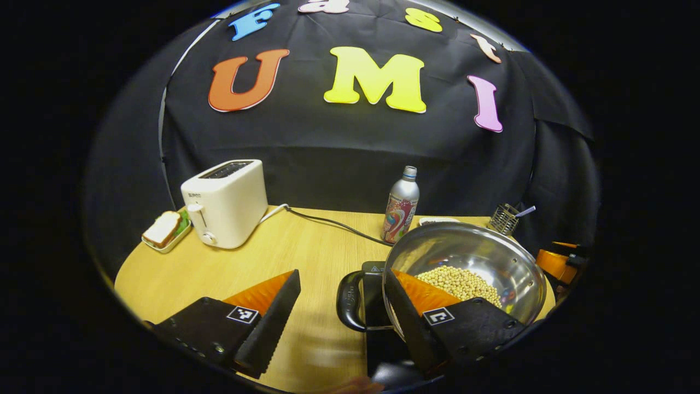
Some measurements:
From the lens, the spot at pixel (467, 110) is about 0.463 m away.
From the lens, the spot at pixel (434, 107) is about 0.481 m away.
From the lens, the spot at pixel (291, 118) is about 0.470 m away.
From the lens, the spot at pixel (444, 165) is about 0.563 m away.
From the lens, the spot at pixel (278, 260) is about 0.292 m away.
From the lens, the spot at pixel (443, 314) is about 0.061 m away.
